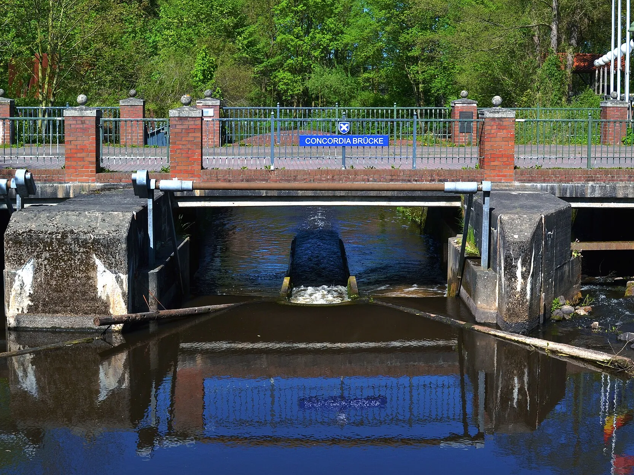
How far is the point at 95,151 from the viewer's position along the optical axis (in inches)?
587

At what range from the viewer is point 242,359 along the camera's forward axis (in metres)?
10.4

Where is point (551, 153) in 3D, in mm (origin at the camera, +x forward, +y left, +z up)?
(17835, -5027, 1795)

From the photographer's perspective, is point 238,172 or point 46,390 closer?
point 46,390

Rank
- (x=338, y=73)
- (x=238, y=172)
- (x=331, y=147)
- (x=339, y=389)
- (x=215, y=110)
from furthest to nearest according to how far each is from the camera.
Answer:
(x=338, y=73), (x=215, y=110), (x=331, y=147), (x=238, y=172), (x=339, y=389)

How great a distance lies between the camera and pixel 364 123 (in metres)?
17.5

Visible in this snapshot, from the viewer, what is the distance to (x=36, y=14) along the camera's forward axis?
96.8 ft

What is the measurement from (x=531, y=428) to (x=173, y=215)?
837cm

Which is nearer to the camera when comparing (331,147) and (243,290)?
(243,290)

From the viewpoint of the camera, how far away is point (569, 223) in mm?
12894

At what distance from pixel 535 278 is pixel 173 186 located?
543 centimetres

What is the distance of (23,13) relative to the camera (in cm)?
2953

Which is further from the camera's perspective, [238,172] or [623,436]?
[238,172]

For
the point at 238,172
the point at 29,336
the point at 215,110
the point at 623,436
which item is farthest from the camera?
the point at 215,110

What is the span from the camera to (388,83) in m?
44.5

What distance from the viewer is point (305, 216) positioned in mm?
23840

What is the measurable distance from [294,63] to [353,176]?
2972 cm

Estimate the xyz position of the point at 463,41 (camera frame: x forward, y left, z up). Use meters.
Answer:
(35.07, -6.13, 8.22)

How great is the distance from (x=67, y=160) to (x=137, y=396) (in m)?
7.04

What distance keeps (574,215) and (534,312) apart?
7.83 metres

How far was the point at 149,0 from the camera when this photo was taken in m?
53.3

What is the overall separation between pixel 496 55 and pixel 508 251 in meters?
26.2

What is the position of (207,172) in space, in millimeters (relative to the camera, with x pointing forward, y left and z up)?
(14935, 1954, 1156)
